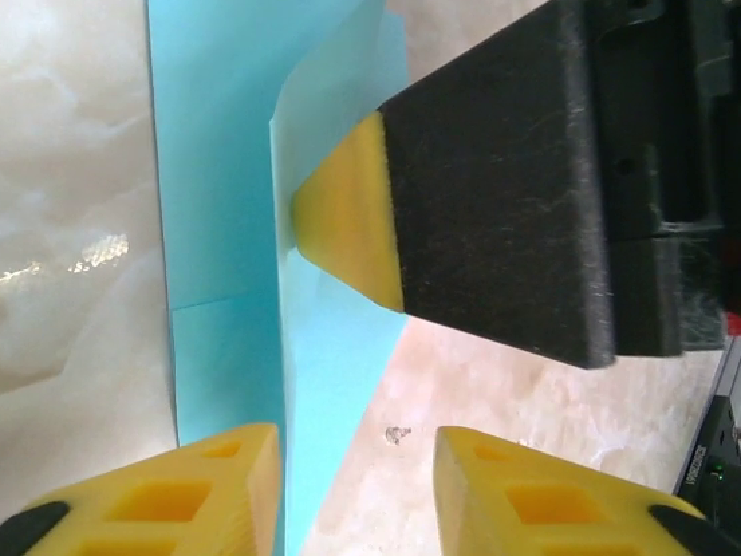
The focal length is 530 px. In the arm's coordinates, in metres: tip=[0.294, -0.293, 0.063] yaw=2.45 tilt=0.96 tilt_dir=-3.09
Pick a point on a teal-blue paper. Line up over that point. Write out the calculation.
Teal-blue paper: pixel (236, 15)
Where the gripper would land: (210, 416)
Error right in the picture ≈ 0.001 m
Error up in the picture ≈ 0.105 m
Picture right, in the arm's axes = (cos(yaw), sin(yaw)) = (cos(2.45), sin(2.45)) = (-0.770, 0.638)
Picture up, in the arm's axes = (-sin(yaw), cos(yaw)) = (-0.638, -0.770)
Move = error right * picture right + error up * picture up = 0.001 * (-0.770, 0.638) + 0.105 * (-0.638, -0.770) = (-0.068, -0.080) m
New position = tip + move = (0.294, -0.293) + (-0.068, -0.080) = (0.226, -0.373) m
Length of the move = sqrt((-0.068)^2 + (-0.080)^2) = 0.105 m
Lined up already (within 0.02 m)? 0.105 >= 0.02, so no
